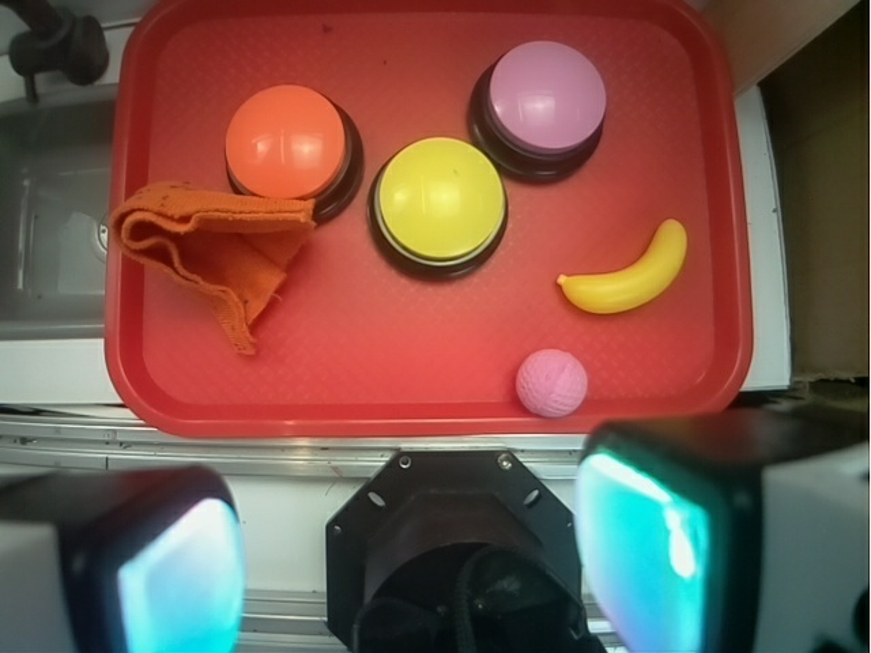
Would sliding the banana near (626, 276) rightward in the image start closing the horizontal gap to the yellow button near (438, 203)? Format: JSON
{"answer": "no"}
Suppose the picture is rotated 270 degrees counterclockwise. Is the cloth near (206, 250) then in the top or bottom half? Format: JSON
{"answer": "top"}
